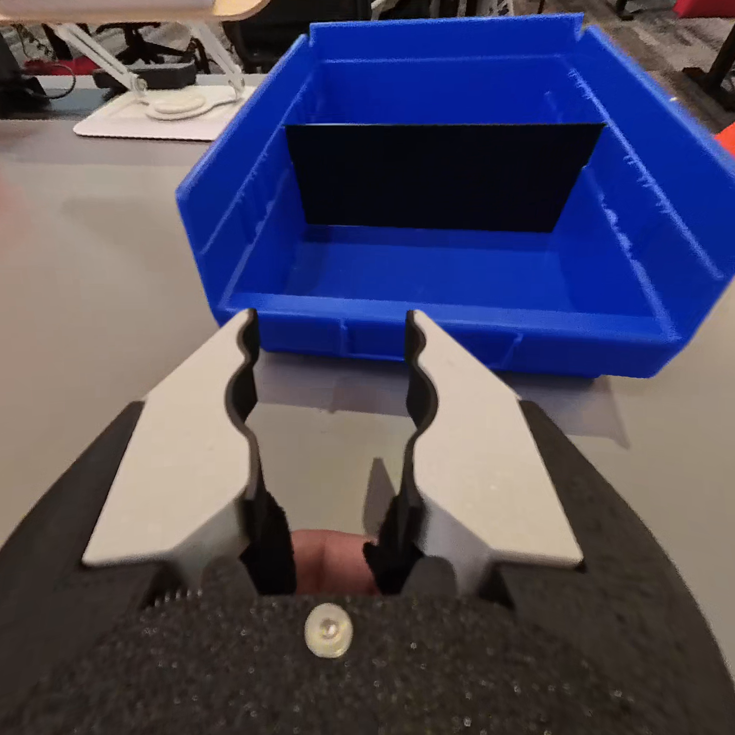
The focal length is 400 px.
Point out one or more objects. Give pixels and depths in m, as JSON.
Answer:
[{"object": "bare blue bin", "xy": [453, 320], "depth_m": 0.179}]

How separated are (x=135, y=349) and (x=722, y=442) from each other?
1.024 feet

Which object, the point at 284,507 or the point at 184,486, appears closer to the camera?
the point at 184,486

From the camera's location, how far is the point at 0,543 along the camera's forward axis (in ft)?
0.546

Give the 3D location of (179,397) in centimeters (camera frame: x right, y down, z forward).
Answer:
(-4.4, 0.7, 8.9)

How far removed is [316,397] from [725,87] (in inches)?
122.90

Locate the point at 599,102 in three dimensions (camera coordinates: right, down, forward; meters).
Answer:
(0.142, -0.165, 0.257)

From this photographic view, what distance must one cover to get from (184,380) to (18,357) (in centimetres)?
22.0

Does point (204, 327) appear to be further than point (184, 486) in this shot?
Yes

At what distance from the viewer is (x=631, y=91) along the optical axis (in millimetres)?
225

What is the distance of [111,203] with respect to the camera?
345 millimetres

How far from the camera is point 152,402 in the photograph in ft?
0.288

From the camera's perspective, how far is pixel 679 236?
17.6cm

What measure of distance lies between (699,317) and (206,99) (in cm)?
56.6

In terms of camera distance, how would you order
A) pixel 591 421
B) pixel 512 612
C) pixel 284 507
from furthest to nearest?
pixel 591 421 → pixel 284 507 → pixel 512 612

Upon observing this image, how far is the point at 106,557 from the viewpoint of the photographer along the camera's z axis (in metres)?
0.059

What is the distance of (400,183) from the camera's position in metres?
0.278

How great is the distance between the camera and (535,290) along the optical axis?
10.42 inches
